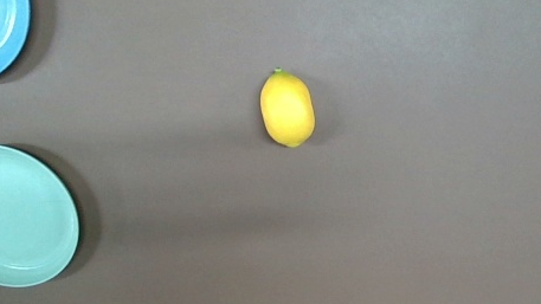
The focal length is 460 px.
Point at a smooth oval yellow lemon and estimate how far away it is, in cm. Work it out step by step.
Position in the image: (284, 95)
Edges: (278, 68), (294, 147)
Span in pixels = √((294 − 278)² + (147 − 68)²) = 81 px
True span ≈ 9.2 cm
Distance from the camera = focal length × true span / span in pixels = 460 × 9.2 / 81 = 52.2 cm
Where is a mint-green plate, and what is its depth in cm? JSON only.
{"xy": [4, 211], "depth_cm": 61.0}
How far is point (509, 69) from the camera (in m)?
0.555
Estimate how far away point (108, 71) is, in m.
0.560
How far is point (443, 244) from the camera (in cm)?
62.8
